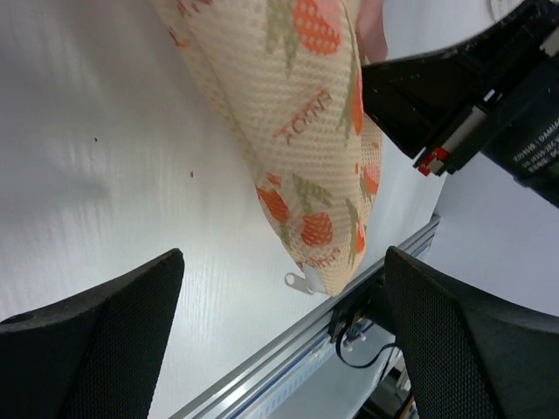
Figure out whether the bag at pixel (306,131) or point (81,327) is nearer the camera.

point (81,327)

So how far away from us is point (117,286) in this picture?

9.9cm

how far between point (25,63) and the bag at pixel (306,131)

9.9cm

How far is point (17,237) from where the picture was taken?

13.5cm

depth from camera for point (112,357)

8.8cm

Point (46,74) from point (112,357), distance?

10.1cm

